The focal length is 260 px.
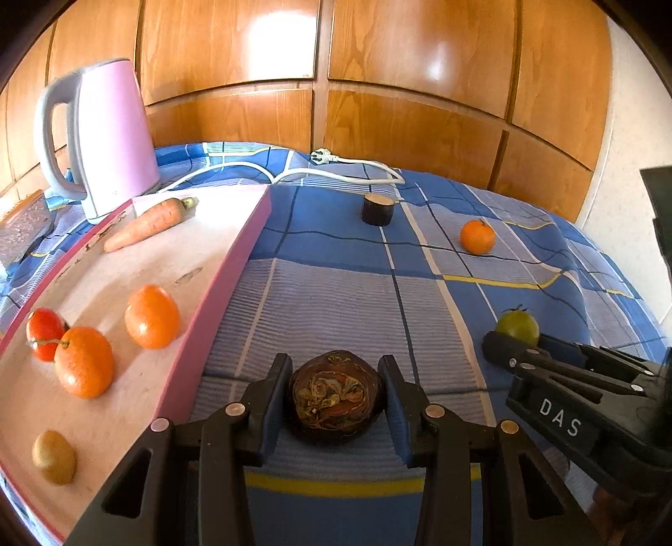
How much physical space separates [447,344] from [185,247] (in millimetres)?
222

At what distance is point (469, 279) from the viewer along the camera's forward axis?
0.690 feet

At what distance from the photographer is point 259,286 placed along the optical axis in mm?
176

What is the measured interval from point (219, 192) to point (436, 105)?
16.46 inches

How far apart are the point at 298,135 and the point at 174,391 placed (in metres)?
0.464

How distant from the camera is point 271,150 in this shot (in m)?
0.401

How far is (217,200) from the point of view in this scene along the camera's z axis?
0.242 metres

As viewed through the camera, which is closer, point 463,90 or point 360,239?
point 360,239

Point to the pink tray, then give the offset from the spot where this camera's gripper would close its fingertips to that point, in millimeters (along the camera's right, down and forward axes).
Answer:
[219,294], offset (-64, -34, 4)

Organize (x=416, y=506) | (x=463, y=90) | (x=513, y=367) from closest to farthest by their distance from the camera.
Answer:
(x=416, y=506) → (x=513, y=367) → (x=463, y=90)

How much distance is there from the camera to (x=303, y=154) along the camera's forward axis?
1.383 feet

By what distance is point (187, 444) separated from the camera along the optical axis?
0.060m

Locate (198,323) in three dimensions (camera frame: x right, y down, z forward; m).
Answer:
(-0.064, 0.015, 0.109)

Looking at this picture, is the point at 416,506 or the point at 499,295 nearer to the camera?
the point at 416,506

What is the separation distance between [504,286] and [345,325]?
0.165 m

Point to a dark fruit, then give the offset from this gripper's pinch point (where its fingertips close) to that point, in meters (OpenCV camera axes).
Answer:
(336, 397), offset (0.001, 0.005, -0.038)

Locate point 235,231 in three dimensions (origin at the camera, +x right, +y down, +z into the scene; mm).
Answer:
(-90, -56, 221)

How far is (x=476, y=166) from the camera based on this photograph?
0.441m

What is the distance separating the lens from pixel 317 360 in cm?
10.4
